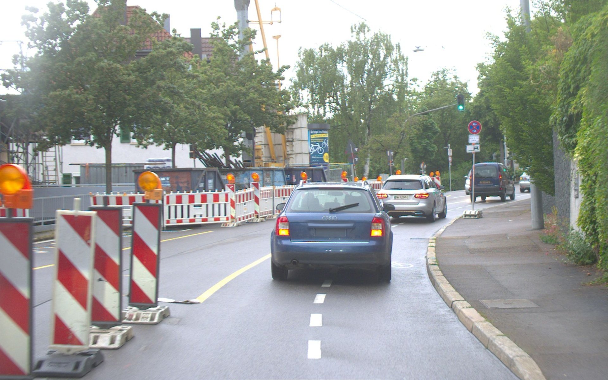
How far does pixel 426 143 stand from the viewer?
237ft

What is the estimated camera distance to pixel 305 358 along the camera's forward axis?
9.24 metres

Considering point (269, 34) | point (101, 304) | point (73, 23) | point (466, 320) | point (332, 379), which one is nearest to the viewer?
point (332, 379)

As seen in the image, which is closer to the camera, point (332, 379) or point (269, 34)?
point (332, 379)

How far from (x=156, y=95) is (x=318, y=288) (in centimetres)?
1862

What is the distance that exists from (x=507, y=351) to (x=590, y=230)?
762 cm

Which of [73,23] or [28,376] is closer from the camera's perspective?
[28,376]

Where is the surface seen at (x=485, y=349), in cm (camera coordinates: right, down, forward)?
(165, 146, 976)

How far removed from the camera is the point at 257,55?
1768 inches

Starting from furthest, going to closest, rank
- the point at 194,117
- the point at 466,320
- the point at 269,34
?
the point at 269,34 → the point at 194,117 → the point at 466,320

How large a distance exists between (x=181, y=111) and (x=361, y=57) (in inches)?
1668

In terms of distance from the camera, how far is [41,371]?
302 inches

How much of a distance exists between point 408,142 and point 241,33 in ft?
71.7

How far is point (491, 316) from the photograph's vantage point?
35.8ft

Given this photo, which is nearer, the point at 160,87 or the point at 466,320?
the point at 466,320

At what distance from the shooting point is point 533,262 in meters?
17.7

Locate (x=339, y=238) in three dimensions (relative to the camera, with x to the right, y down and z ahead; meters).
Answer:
(0.51, 0.69, 14.41)

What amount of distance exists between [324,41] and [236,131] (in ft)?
106

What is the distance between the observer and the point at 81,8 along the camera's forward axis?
35.0 metres

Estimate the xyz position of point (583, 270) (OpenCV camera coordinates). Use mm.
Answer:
(4056, 1210, 15645)

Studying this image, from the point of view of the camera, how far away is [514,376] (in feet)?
27.8

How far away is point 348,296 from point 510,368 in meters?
5.42

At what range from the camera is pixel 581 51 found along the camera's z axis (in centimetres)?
1686
